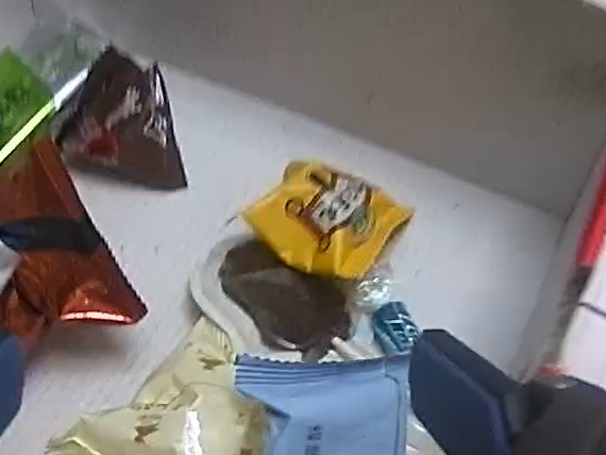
> Reading the scene right to left like a line of text, which comes first, the yellow packet seen at (321, 219) or the red snack packet seen at (67, 276)?
the yellow packet
> If the image's left-right axis were reversed, which side of the yellow packet seen at (321, 219) would the red snack packet seen at (67, 276) be on: right or left?
right
